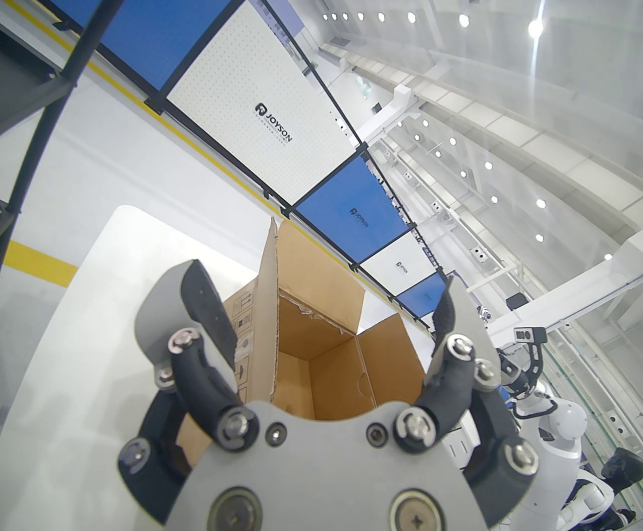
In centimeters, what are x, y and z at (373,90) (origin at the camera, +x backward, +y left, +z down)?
(-636.4, -124.3, -476.8)

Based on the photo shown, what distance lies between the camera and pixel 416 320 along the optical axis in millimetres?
4859

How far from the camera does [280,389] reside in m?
0.494

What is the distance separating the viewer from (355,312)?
604mm

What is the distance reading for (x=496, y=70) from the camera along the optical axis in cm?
423.4

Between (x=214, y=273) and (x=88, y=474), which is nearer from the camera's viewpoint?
(x=88, y=474)

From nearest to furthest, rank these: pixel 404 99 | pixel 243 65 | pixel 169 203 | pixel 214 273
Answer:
pixel 214 273
pixel 169 203
pixel 243 65
pixel 404 99

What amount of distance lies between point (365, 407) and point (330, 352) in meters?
0.146

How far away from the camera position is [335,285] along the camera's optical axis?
56.6cm

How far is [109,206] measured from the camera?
43.47 inches

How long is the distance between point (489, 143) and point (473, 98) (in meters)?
1.045

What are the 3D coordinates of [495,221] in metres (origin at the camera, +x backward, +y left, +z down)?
(-6.133, -4.359, -1.154)

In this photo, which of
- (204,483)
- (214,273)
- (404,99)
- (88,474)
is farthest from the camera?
(404,99)

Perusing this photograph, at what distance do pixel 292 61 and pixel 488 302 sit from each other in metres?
6.335

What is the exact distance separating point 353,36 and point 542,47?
5.264 meters

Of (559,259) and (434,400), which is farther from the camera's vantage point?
(559,259)

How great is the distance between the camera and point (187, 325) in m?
0.085

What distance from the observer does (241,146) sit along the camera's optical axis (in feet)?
7.245

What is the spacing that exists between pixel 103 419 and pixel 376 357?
0.446m

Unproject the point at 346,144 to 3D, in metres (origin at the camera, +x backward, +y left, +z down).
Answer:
(-2.372, -0.189, -1.208)

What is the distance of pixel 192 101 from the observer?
1922mm

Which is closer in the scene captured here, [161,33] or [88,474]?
[88,474]

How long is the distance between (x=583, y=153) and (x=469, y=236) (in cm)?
288.2
